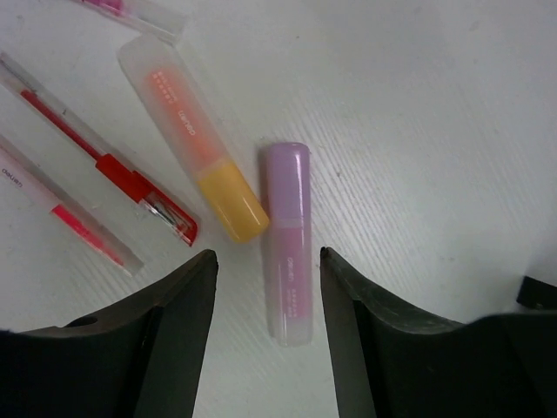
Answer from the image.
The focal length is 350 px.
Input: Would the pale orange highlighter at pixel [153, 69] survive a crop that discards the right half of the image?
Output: Yes
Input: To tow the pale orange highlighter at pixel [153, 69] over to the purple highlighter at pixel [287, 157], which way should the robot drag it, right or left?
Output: Right
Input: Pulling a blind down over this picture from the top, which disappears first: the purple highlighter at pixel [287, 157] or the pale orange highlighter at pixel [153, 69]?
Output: The pale orange highlighter
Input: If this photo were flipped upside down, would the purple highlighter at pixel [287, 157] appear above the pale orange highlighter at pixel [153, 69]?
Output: Yes
